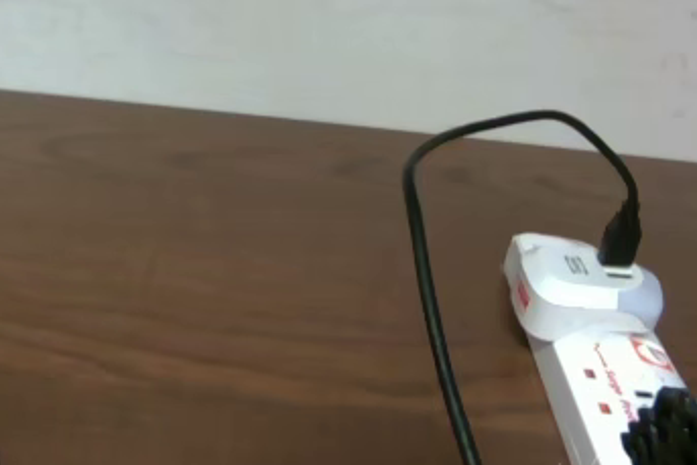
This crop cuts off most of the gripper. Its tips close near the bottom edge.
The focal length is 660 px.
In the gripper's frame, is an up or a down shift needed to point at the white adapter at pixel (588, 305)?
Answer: Down
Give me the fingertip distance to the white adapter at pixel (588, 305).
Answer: About 272 mm
